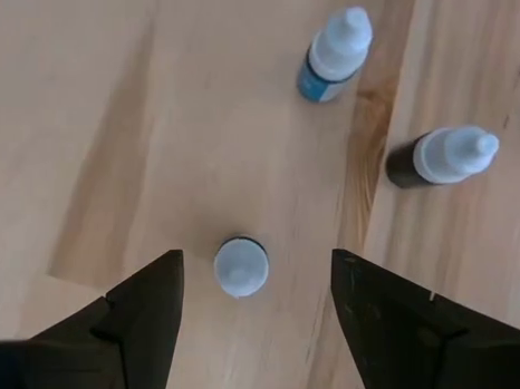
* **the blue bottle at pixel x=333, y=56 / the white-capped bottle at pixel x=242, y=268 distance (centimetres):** 7
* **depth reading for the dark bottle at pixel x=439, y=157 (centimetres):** 11
